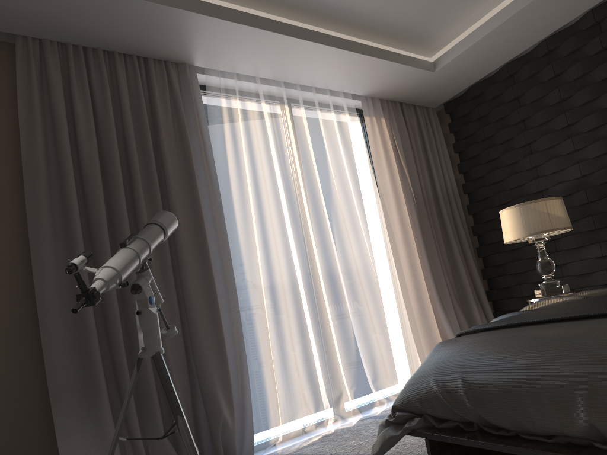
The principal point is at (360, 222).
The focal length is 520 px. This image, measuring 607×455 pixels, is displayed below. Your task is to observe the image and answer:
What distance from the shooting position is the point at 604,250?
371 centimetres

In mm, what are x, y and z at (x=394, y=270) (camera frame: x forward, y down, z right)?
(4215, 389, 271)

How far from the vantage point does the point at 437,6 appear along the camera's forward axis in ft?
11.8

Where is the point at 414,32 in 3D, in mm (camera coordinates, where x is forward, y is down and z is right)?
(3887, -1417, 398)

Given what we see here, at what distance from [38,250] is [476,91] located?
3554 millimetres

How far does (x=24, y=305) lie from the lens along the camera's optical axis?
2.55 m

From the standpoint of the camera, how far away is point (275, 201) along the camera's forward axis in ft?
11.8

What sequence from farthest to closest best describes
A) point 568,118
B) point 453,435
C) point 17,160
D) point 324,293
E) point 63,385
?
point 568,118
point 324,293
point 17,160
point 63,385
point 453,435

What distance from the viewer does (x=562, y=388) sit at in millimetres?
1507

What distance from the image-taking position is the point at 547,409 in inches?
60.9

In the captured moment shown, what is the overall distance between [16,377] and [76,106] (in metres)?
1.41

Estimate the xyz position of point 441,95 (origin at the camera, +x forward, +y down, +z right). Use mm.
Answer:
(4743, -1158, 739)

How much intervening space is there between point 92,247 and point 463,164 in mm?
3211

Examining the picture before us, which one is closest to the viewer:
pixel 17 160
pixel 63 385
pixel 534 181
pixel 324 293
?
pixel 63 385

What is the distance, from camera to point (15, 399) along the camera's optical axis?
244 centimetres

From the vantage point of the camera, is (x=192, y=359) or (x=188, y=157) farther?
(x=188, y=157)

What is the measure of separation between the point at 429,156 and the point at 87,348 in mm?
3206

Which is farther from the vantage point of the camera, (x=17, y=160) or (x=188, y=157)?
(x=188, y=157)

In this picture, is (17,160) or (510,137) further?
(510,137)

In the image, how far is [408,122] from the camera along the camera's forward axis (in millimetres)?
4715

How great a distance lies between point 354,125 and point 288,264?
1428 mm

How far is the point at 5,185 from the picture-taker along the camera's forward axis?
2.63 m

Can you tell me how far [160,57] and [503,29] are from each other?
2343 millimetres
